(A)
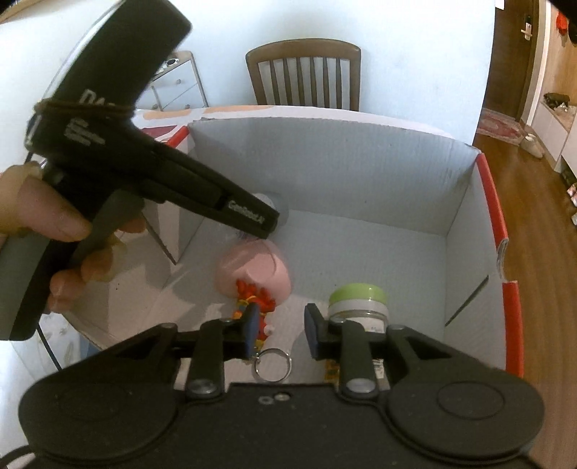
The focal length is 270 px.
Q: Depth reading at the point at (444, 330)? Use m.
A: 0.187
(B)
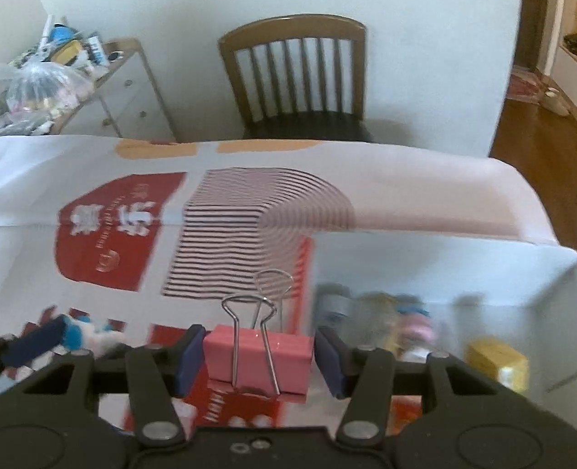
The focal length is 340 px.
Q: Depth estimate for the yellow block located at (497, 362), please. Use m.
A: 0.230
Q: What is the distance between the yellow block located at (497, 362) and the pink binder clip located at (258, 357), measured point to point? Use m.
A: 0.221
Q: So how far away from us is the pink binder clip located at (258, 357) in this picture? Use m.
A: 0.127
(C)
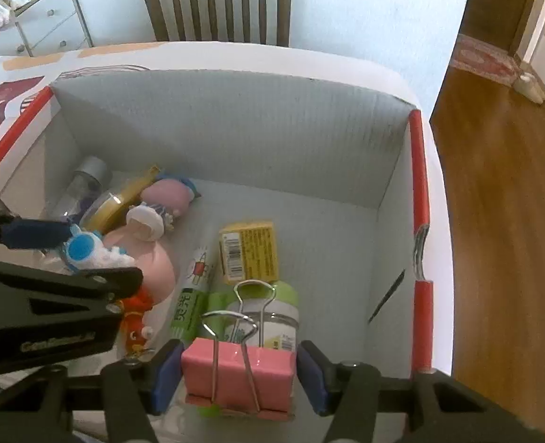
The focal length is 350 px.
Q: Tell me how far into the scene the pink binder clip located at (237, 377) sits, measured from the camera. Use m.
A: 0.121
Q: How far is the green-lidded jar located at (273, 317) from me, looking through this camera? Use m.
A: 0.187
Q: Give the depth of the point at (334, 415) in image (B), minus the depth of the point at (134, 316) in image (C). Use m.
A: 0.066
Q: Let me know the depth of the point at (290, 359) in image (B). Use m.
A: 0.125
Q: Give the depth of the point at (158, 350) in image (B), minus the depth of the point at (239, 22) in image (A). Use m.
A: -0.721
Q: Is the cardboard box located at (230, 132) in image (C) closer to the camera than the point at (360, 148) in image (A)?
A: no
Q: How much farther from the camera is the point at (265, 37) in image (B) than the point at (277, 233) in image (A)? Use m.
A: 0.639
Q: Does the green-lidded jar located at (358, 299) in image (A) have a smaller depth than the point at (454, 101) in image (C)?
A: yes
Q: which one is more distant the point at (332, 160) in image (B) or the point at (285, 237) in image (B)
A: point at (332, 160) in image (B)
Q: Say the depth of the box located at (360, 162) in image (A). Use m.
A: 0.220
